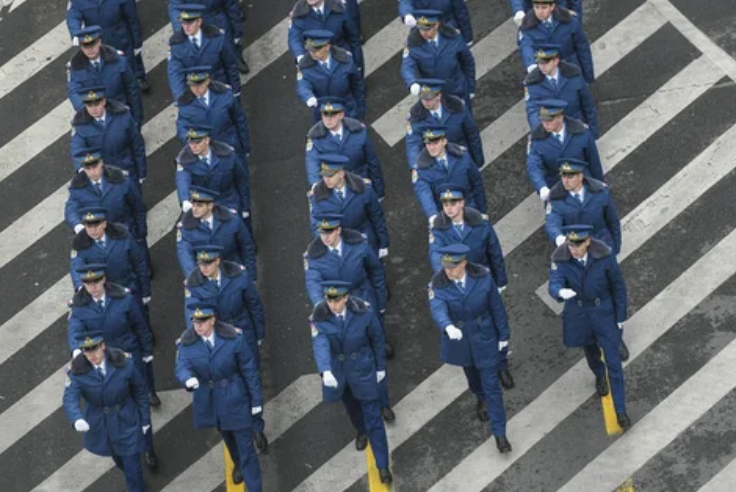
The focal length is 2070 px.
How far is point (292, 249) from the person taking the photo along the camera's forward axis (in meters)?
24.0

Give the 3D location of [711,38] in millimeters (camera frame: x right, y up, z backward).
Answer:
(4246, 2563, -25527)

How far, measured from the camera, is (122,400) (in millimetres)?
20636

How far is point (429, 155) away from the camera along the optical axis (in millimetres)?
22472

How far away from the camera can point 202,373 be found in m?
20.7

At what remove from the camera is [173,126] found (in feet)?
84.7

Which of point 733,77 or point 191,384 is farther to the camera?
point 733,77

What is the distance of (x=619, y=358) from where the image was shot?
69.2 ft

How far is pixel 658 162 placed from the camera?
24.2 metres

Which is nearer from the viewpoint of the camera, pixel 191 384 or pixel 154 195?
pixel 191 384

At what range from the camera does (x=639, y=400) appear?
21.7 meters

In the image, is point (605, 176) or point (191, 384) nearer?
point (191, 384)

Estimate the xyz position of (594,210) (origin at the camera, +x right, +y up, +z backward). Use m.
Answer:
(2.38, 0.37, -21.72)

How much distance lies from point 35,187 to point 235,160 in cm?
366

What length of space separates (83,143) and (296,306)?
306 cm

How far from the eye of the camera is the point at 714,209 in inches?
925

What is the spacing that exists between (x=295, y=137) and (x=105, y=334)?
15.8 ft

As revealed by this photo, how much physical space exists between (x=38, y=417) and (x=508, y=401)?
5.17m

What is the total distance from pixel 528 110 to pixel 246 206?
3.37 m

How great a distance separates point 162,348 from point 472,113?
4888mm

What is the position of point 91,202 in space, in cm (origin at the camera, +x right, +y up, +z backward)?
(-304, 47, -2282)
